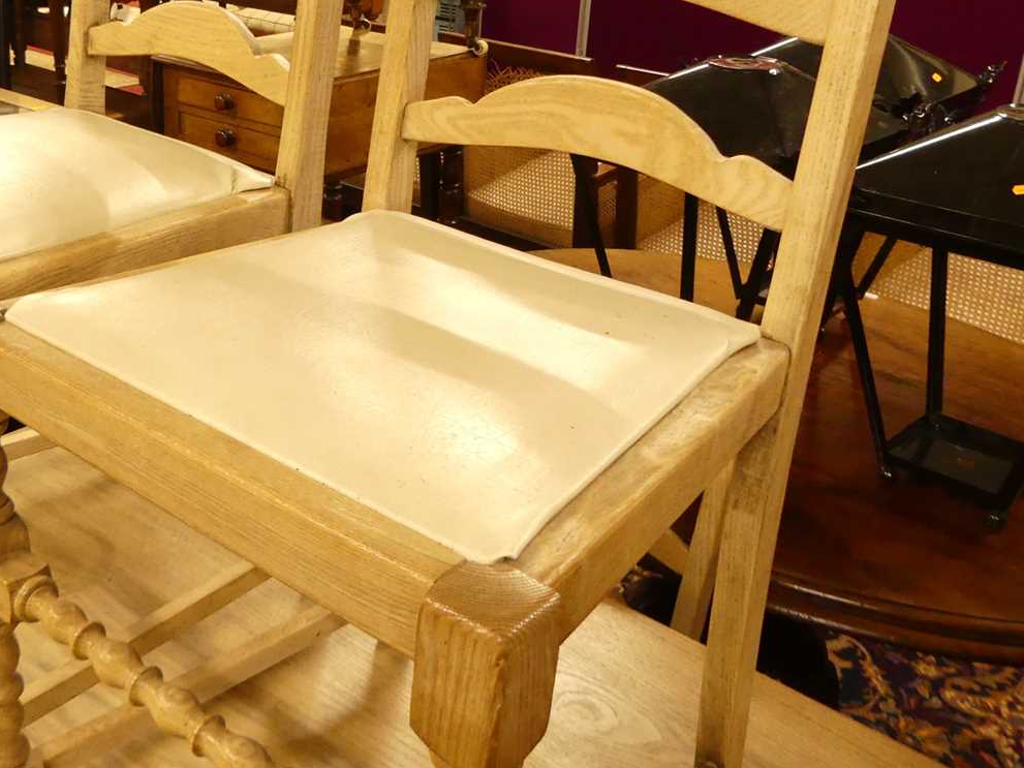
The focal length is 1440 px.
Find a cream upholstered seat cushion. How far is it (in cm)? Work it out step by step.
Pixel: (404, 367)
Edge pixels: (13, 317), (751, 342)
Apparent size = √((751 − 13)² + (342 − 317)²) = 738 px
True size ≈ 48.5 cm
Distance = focal length × true size / apparent size = 1440 × 48.5 / 738 = 94.6 cm
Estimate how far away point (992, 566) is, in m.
1.166
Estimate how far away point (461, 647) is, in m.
0.739
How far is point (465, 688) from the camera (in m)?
0.743
